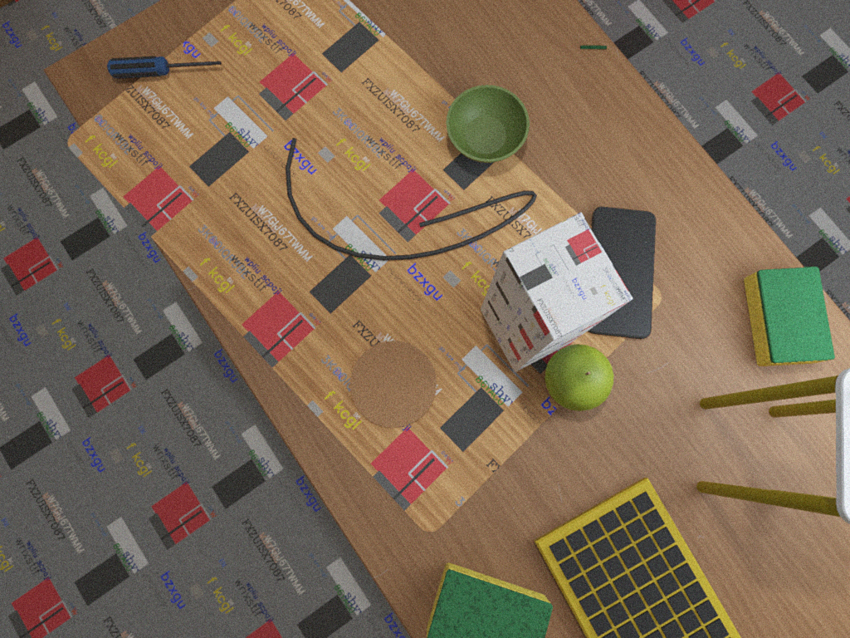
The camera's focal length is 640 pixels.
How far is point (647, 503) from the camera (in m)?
0.628
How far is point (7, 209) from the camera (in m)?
1.662
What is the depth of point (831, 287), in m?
1.615
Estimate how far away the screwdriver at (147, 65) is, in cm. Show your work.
Physical size ≈ 12.6 cm
Edge pixels: (107, 68), (221, 62)
Size in pixels = √((221 − 107)² + (68 − 62)²) = 114 px
Depth = focal length × physical size / size in pixels = 640 × 12.6 / 114 = 70.7 cm
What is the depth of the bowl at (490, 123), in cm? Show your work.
Physical size ≈ 9.0 cm
Edge pixels: (446, 123), (529, 123)
Size in pixels = 529 − 446 = 83 px
Depth = focal length × physical size / size in pixels = 640 × 9.0 / 83 = 69.4 cm
